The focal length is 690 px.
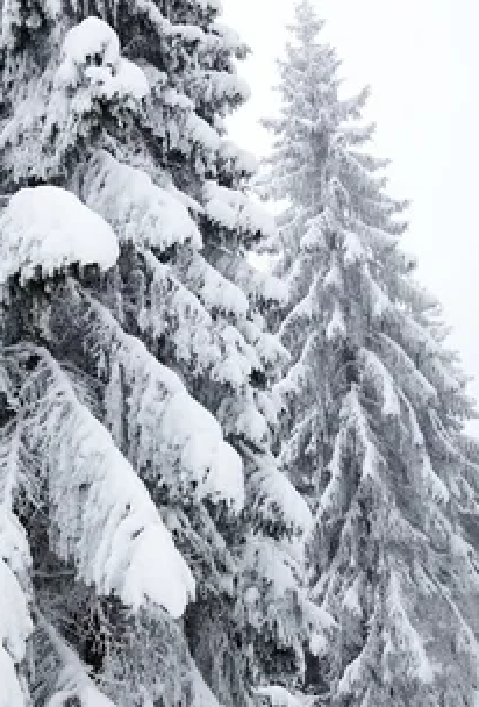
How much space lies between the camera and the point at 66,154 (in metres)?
6.48

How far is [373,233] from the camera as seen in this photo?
1685cm

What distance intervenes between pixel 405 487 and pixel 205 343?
35.3ft

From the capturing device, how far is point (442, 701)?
16145 mm

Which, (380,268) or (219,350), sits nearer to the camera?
(219,350)

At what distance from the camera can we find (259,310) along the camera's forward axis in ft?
33.3

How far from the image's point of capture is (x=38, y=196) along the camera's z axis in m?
4.97

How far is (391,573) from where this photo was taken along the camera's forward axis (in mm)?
15157

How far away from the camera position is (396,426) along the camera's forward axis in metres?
16.3

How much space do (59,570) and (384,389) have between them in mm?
10061

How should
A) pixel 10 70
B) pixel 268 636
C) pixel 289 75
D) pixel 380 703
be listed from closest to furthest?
pixel 10 70, pixel 268 636, pixel 380 703, pixel 289 75

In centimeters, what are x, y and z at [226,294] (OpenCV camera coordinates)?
(-15, -69, 783)

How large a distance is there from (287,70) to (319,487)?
10595mm

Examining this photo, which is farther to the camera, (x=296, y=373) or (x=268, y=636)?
(x=296, y=373)

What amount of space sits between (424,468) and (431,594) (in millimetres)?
2531

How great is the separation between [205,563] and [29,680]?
270 centimetres

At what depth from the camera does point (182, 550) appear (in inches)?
310

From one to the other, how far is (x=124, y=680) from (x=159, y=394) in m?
2.61

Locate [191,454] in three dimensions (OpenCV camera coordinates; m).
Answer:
(-0.38, 0.77, 5.58)

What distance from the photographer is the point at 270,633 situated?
8684mm

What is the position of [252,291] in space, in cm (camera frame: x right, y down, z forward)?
(16, -84, 917)

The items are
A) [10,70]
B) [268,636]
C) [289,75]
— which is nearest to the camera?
[10,70]

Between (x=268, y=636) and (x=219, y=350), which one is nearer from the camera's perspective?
(x=219, y=350)
